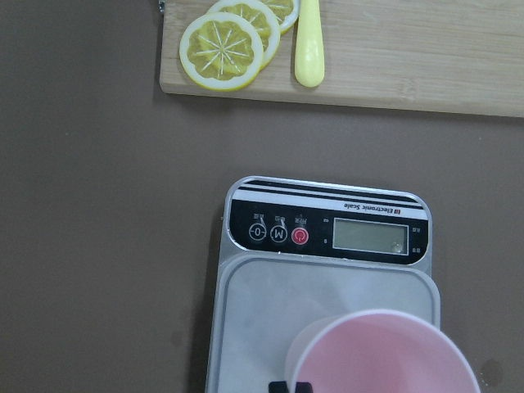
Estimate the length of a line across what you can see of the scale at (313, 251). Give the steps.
Actual size ≈ 14.3 cm
Edge pixels: (217, 282), (439, 305)
Apparent size = √((439 - 217)² + (305 - 282)²) = 223 px
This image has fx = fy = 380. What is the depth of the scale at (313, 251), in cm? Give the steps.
Depth = focal length × actual size / apparent size = 380 × 14.3 / 223 = 24.4 cm
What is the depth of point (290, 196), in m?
0.263
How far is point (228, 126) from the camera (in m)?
0.288
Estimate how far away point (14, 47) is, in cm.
27.9
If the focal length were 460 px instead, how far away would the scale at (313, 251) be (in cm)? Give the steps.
Depth = focal length × actual size / apparent size = 460 × 14.3 / 223 = 29.5 cm
